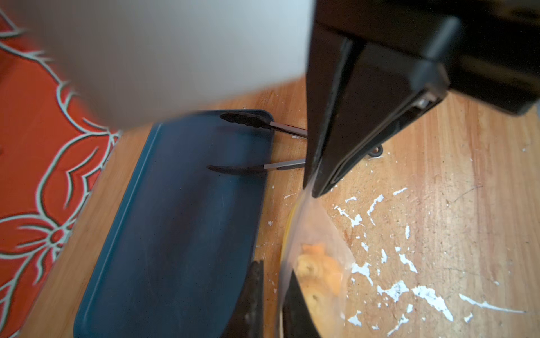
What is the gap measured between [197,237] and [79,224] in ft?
0.911

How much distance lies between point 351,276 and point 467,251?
0.416 ft

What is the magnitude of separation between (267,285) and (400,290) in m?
0.155

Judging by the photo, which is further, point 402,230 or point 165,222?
point 165,222

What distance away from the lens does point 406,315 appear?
0.666ft

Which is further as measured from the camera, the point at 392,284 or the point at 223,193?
the point at 223,193

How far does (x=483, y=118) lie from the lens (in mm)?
250

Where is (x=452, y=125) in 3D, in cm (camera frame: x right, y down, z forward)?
(24.4, -4.8, 25.8)

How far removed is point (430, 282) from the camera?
0.681 ft

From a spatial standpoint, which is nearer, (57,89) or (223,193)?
(223,193)

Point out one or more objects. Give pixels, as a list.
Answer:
- resealable bag [317, 225]

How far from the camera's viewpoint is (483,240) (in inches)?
8.18

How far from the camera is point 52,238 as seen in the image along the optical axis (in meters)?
0.373

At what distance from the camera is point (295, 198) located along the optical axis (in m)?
0.277

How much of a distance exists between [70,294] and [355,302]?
456 millimetres

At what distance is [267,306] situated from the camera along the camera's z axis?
240mm

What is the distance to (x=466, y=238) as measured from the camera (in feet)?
0.696

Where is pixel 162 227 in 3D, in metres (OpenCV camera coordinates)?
(-0.185, 0.100, 0.315)
